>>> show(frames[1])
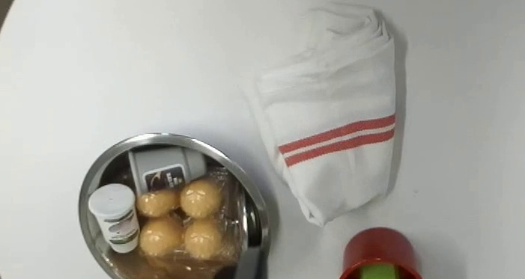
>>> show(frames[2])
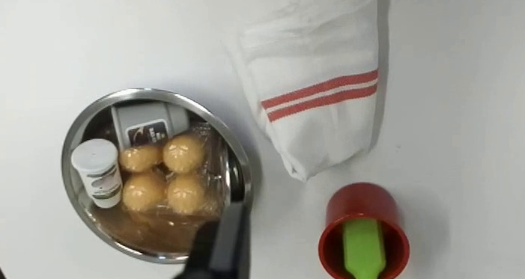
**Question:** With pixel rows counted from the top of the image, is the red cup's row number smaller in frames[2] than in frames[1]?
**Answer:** yes

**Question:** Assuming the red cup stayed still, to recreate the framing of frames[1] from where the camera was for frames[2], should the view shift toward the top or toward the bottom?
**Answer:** toward the top

